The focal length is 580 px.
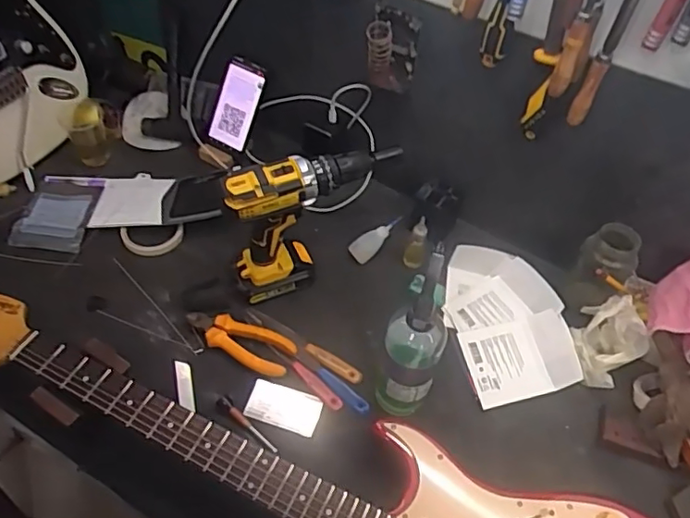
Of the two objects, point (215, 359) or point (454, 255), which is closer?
point (215, 359)

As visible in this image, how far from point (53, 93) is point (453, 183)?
62.8 cm

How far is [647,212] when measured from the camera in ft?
2.415

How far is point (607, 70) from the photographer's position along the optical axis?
2.062 ft

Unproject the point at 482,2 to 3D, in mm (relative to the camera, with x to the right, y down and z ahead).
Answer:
(156, -292, 657)

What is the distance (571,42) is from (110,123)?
70.8 centimetres

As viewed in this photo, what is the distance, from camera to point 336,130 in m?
0.836

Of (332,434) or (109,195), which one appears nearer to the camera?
(332,434)

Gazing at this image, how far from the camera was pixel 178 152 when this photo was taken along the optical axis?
95.8cm

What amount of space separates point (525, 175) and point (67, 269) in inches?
25.44

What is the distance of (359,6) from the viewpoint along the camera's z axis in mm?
731

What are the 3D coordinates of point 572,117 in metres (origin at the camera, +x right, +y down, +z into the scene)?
(0.264, -0.165, 0.673)

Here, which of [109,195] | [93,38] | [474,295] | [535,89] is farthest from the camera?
[93,38]

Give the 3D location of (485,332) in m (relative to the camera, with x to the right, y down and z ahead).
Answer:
(0.184, 0.097, 0.760)

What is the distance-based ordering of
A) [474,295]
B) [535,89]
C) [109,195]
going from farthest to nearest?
1. [109,195]
2. [474,295]
3. [535,89]

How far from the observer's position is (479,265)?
82.6cm

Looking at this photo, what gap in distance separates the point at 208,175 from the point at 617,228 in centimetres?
60.0

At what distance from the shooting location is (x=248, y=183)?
660 millimetres

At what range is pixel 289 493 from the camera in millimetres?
590

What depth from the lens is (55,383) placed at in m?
0.637

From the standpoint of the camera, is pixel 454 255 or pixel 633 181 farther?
pixel 454 255

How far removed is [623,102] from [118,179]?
722 millimetres

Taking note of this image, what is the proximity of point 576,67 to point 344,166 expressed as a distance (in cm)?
28.3
